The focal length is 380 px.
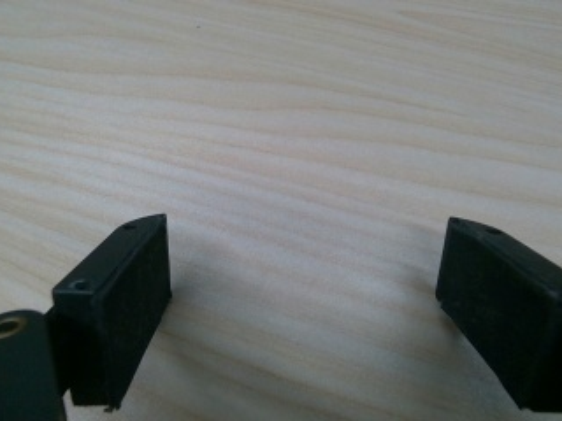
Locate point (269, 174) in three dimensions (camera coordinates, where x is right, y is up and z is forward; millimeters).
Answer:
(-4, 12, 123)

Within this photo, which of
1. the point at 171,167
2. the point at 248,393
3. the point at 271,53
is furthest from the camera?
the point at 271,53

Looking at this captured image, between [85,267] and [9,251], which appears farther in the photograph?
[9,251]

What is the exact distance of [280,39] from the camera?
158mm

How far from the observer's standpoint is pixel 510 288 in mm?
70

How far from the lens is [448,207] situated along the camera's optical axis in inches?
4.69

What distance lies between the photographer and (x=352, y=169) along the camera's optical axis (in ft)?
0.41

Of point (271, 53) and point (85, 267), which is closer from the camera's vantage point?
point (85, 267)

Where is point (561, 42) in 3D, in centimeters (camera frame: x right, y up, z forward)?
(11.6, 7.0, 16.3)

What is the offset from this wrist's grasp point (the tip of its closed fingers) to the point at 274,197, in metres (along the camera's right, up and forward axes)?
(-0.006, 0.013, 0.006)

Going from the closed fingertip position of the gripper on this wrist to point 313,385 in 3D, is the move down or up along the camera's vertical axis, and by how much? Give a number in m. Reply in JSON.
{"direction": "down", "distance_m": 0.033}

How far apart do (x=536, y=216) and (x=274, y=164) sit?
8.2cm

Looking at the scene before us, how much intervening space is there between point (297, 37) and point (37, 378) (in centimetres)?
15.1

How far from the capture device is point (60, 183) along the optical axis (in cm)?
11.8

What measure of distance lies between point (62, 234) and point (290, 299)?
0.07m

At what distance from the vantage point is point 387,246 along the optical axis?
0.11 meters

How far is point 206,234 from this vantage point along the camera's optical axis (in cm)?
11.1

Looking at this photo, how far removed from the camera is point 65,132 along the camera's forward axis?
0.423 feet

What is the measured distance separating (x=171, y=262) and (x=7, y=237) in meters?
0.05

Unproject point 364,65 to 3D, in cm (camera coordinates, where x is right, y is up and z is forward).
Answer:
(3.3, 5.7, 15.1)

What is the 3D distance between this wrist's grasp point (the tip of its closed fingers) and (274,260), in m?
0.01

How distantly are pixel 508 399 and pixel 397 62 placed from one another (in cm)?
12.1

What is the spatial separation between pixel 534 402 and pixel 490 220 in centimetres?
6.3

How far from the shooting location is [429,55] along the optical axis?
0.16 metres

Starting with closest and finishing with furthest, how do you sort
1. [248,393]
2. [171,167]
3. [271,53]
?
[248,393], [171,167], [271,53]

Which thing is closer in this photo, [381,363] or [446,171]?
[381,363]

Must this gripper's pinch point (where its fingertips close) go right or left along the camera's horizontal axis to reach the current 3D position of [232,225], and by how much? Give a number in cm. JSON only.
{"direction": "left", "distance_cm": 1.9}
